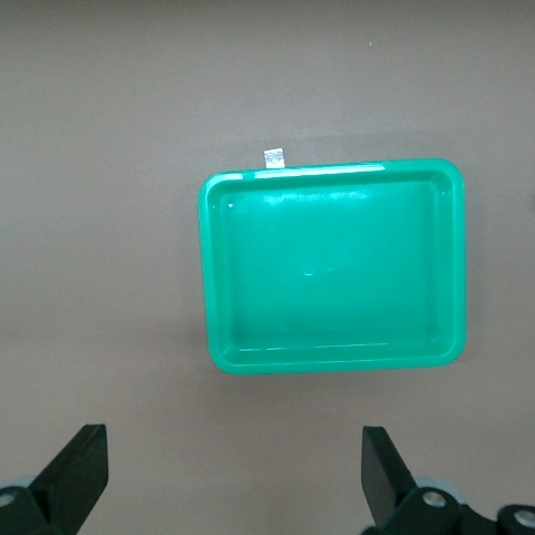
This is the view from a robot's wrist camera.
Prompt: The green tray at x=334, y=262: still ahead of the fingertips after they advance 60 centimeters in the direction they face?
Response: no

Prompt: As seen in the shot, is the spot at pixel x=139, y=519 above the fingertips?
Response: No.

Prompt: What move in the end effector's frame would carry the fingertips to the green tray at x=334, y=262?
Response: It's 0.105 meters to the right, 0.039 meters up and 0.417 meters forward in the gripper's frame.

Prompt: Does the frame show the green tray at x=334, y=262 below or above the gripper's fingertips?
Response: The green tray at x=334, y=262 appears above the gripper's fingertips in the frame.

